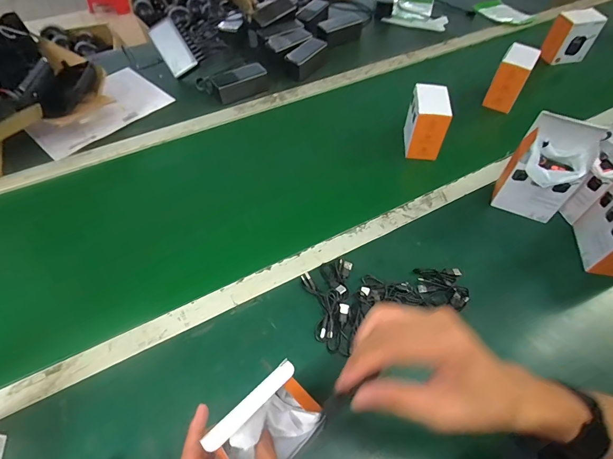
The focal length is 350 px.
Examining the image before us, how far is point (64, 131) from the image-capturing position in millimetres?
757

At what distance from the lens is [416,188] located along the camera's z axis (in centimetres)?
84.9

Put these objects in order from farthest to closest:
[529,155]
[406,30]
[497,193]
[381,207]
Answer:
[406,30] → [381,207] → [497,193] → [529,155]

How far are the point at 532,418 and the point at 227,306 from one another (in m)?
0.392

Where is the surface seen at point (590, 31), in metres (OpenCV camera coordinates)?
(0.709, -0.494, 0.870)

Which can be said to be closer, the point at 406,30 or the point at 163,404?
the point at 163,404

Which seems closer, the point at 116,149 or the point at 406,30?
the point at 116,149

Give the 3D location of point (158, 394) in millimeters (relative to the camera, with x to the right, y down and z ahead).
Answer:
(-192, 215, 453)

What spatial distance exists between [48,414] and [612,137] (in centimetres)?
91.9

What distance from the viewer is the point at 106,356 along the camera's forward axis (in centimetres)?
48.5

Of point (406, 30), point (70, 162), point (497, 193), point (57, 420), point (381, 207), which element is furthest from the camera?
point (406, 30)

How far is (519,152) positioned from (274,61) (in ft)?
2.116

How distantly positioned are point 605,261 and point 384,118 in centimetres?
50.2

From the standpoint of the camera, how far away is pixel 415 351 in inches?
10.10

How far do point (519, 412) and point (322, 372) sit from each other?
0.837ft

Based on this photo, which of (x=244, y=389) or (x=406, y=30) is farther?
(x=406, y=30)

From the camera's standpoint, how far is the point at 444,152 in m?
0.966

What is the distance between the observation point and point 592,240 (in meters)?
0.553

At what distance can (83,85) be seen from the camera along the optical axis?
0.693 m

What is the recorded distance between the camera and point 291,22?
40.87 inches

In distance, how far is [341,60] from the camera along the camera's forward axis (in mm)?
1030

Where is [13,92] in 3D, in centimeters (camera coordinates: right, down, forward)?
(-52.6, -24.7, 62.6)

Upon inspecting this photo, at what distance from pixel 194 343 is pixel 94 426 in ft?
0.479
